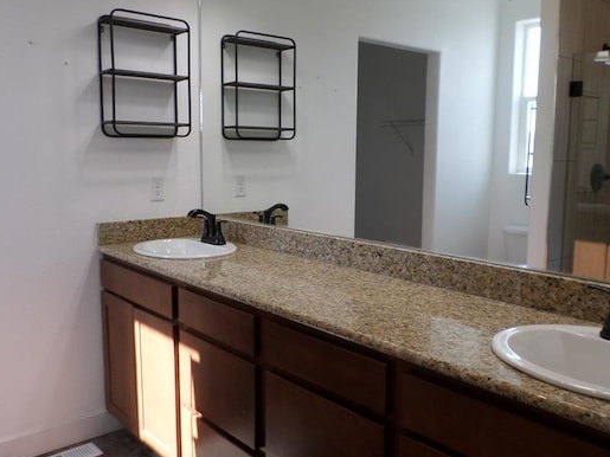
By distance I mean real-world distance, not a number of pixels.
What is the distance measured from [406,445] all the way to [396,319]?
318 mm

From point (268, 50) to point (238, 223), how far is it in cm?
79

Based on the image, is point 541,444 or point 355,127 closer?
point 541,444

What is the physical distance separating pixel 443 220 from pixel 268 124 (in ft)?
3.55

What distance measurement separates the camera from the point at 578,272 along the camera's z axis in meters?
1.51

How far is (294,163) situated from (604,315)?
149 cm

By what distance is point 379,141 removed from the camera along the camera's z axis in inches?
85.5

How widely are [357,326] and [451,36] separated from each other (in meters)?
1.01

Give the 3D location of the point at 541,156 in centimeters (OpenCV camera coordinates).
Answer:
(66, -20, 159)

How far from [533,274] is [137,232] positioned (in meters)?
1.76

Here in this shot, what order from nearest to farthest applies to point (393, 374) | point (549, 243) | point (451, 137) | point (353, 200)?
point (393, 374)
point (549, 243)
point (451, 137)
point (353, 200)

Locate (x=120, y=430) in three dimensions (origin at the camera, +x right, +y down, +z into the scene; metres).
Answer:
(-0.85, 0.93, 2.72)

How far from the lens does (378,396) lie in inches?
52.5

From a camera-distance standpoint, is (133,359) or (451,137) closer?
(451,137)

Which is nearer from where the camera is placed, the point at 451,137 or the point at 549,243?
the point at 549,243

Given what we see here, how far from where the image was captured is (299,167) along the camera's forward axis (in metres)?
2.56

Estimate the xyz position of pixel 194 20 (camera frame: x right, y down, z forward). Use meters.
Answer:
(-0.51, -0.96, 2.73)

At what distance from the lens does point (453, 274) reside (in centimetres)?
179

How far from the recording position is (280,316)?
161cm

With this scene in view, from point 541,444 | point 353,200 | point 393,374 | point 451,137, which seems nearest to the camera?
point 541,444

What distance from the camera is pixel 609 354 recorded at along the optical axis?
1264 millimetres

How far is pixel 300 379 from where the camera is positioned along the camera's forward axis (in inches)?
61.9

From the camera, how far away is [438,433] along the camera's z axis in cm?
120
